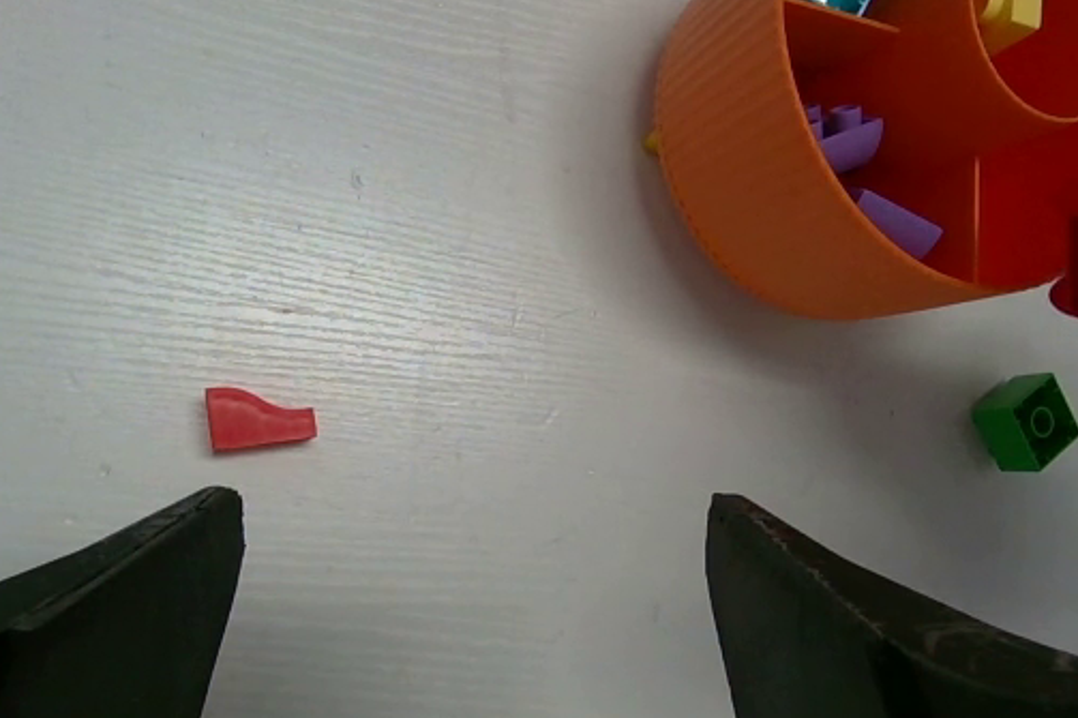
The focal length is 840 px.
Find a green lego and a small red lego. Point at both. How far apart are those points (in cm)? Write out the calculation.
Green lego: at (1023, 416), depth: about 35.9 cm
Small red lego: at (243, 421), depth: about 25.8 cm
Difference in the image plane: about 30.4 cm
Depth difference = 35.9 - 25.8 = 10.1 cm
Straight-line distance = sqrt(difference in the image plane^2 + depth difference^2) = sqrt(30.4^2 + 10.1^2) = 32.0 cm
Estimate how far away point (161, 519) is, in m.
0.12
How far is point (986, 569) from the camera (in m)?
0.37
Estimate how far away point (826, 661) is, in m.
0.09
